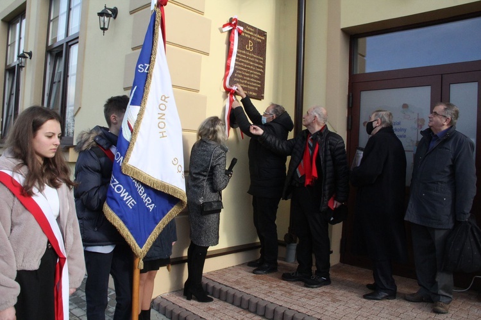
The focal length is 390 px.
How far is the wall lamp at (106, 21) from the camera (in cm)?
448.0
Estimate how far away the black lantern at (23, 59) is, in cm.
731.6
